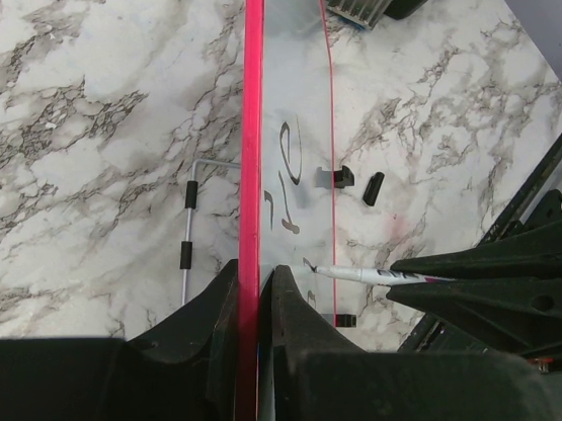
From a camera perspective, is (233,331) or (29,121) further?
(29,121)

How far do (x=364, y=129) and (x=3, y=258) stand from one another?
0.388 metres

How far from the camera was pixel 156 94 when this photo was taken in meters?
0.389

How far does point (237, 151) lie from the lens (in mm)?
408

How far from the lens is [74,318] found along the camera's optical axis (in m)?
0.324

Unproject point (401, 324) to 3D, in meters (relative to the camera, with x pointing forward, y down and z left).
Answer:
(0.444, 0.128, -0.136)

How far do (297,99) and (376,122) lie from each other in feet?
0.983

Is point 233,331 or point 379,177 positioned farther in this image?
point 379,177

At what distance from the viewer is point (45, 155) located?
34.1 cm

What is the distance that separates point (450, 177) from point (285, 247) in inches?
16.33

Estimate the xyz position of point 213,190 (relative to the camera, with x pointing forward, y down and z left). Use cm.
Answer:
(39.1, -1.9, 6.7)

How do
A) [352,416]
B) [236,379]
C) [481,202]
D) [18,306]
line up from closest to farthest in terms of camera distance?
[352,416] < [236,379] < [18,306] < [481,202]

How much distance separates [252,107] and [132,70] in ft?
1.006

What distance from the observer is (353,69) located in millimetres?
488

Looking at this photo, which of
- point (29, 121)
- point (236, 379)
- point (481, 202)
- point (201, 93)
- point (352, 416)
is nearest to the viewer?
point (352, 416)

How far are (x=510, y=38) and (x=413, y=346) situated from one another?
0.493m

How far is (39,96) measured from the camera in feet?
1.143

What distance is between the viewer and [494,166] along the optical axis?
0.550 meters

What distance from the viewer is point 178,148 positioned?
386 mm

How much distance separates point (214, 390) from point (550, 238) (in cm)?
19.3

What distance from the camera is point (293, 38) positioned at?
20.0cm

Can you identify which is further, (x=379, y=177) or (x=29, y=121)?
(x=379, y=177)

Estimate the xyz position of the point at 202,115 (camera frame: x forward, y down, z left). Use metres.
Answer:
(0.402, -0.095, 0.080)
